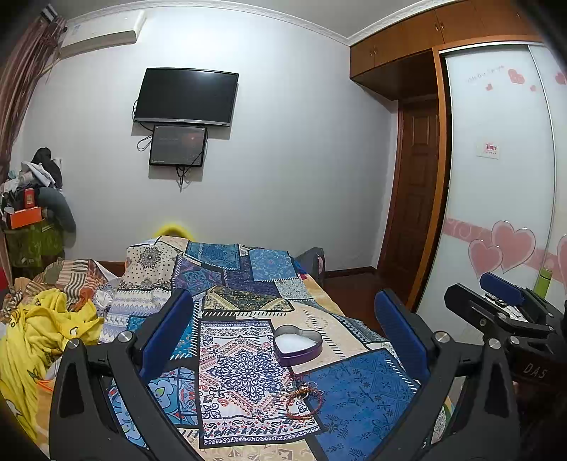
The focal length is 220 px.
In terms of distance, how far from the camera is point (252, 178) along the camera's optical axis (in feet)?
5.29

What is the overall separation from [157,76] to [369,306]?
2.48 meters

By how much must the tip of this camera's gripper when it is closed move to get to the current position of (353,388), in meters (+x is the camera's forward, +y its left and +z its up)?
(0.146, -0.116, -0.231)

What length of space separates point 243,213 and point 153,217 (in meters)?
0.69

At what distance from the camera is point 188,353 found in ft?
1.06

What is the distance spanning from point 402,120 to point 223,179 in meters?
1.92

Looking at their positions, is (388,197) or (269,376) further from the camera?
(388,197)

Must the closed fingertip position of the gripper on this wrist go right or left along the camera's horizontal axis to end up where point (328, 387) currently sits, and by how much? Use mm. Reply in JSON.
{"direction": "right", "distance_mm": 75}

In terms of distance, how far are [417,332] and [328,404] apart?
0.957 feet

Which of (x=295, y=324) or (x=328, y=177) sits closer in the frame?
(x=295, y=324)

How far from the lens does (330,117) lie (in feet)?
5.65

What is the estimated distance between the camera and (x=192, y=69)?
3.787 ft

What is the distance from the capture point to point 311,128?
1686mm

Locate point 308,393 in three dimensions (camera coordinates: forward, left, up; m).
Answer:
(0.279, -0.040, -0.268)

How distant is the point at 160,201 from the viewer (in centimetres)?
138.7

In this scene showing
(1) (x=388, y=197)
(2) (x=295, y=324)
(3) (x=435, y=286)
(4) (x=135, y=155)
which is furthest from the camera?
(1) (x=388, y=197)

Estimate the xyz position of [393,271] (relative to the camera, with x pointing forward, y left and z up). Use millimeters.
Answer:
(2048, -1141, -447)

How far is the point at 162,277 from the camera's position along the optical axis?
637 mm

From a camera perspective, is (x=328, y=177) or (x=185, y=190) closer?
(x=185, y=190)

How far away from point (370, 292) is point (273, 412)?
1.93m

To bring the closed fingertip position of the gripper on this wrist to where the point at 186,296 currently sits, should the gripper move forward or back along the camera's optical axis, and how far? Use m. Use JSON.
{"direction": "back", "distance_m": 0.031}

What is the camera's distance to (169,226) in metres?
1.46

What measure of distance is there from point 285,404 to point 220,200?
4.819 ft

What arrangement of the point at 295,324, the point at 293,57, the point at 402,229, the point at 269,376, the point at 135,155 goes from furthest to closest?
the point at 402,229 → the point at 293,57 → the point at 135,155 → the point at 295,324 → the point at 269,376

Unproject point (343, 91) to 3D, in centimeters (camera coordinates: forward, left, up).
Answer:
(170.8, -56.4, 129.1)

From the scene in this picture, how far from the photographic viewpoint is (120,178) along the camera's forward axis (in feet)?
4.00

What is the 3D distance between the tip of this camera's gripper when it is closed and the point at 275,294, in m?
0.71
